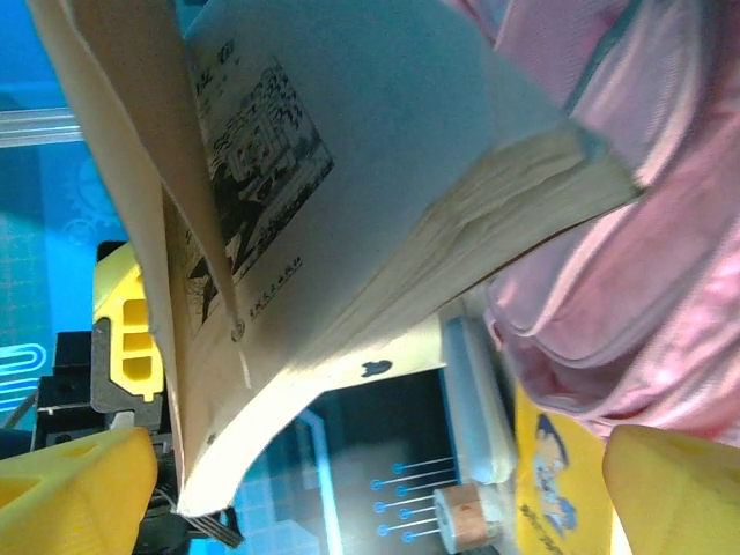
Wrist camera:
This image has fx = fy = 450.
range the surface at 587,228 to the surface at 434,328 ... 391 mm
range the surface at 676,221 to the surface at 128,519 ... 193 mm
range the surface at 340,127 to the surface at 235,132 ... 48 mm
